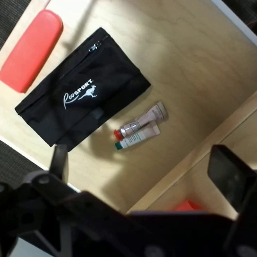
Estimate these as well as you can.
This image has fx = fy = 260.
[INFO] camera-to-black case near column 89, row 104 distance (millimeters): 371
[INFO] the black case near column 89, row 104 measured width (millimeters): 104
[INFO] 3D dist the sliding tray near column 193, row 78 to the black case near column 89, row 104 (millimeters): 145
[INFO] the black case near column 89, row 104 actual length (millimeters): 167
